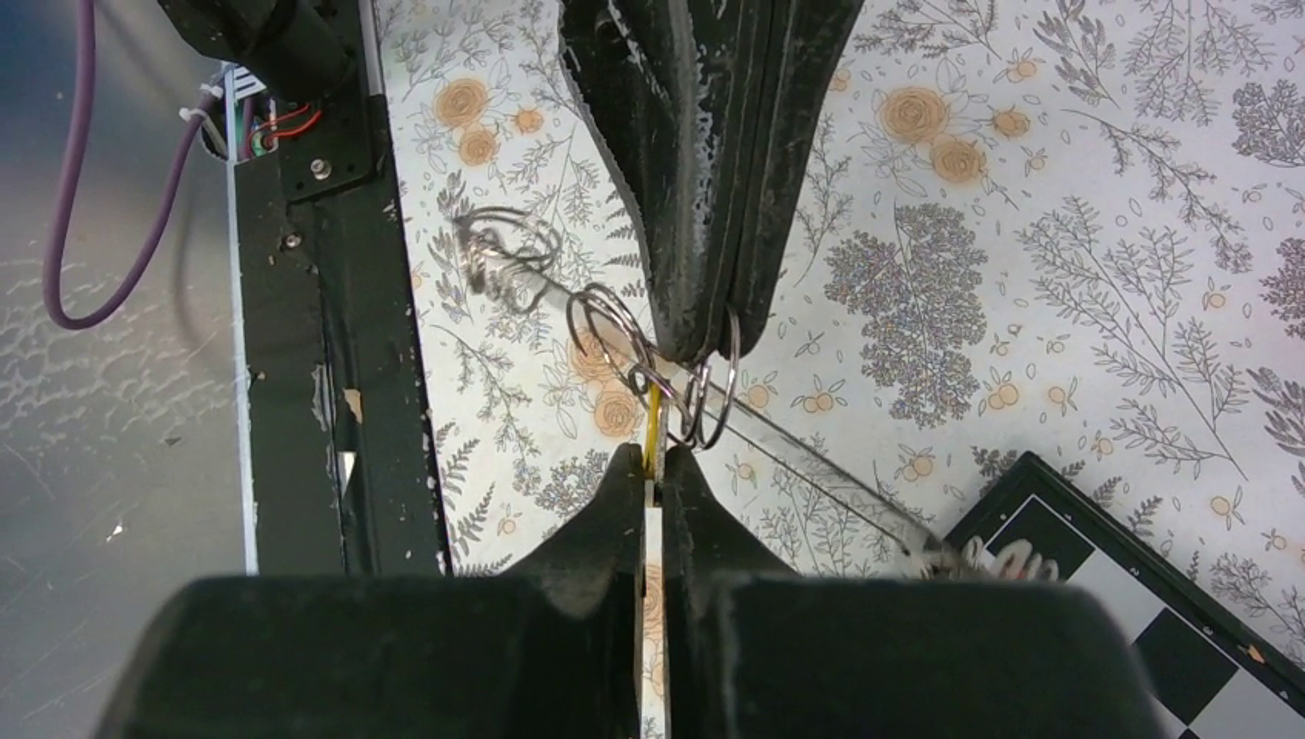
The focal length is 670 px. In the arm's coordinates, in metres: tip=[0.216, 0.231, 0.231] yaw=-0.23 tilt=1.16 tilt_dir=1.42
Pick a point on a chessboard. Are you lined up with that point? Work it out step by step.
Chessboard: at (1225, 681)
Spot straight below the gripper: (734, 522)
Offset right in the picture ≈ 0.213 m
Offset up in the picture ≈ -0.073 m
Picture right, in the arm's axes = (cos(yaw), sin(yaw)) = (cos(-0.23), sin(-0.23)) = (0.974, -0.228)
Picture up, in the arm's axes = (-sin(yaw), cos(yaw)) = (0.228, 0.974)
Move = offset right × picture right + offset up × picture up = 0.213 × (0.974, -0.228) + (-0.073) × (0.228, 0.974) = (0.191, -0.120) m
Target = tip + move = (0.216, 0.231) + (0.191, -0.120) = (0.407, 0.111) m
Length of the move = √(0.191² + (-0.120)²) = 0.226 m
Lined up (within 0.02 m)? 0.226 ≥ 0.02, so no
